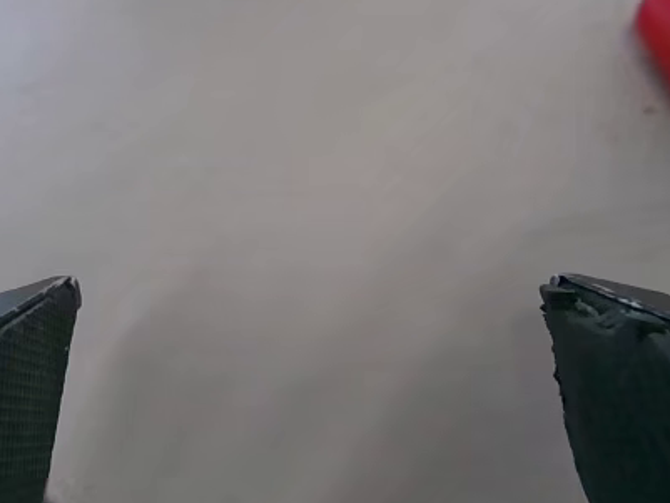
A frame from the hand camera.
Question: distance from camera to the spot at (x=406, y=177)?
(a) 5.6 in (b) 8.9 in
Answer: a

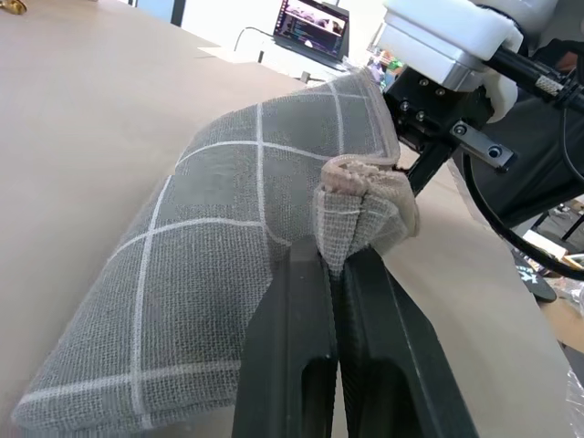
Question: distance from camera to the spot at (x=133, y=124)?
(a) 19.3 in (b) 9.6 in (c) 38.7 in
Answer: b

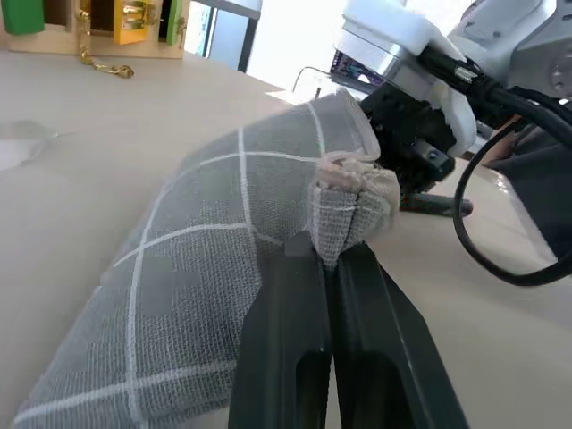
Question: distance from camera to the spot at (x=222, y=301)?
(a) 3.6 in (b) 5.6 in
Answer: a

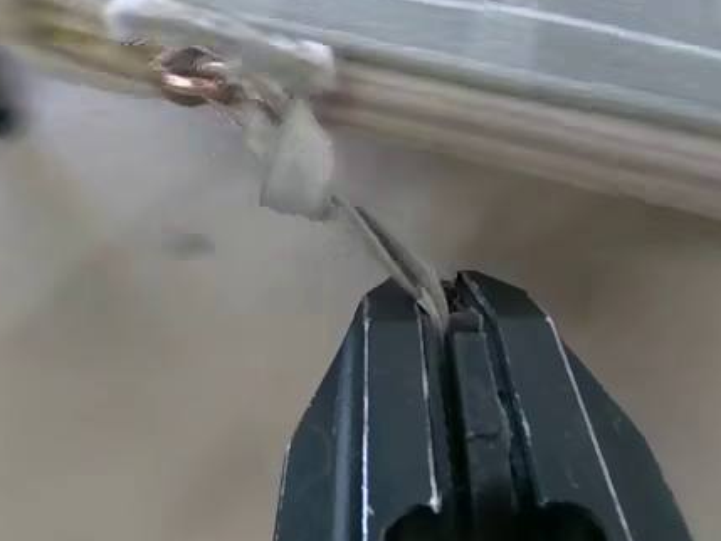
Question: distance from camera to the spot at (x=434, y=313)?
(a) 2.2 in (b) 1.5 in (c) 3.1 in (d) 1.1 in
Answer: c

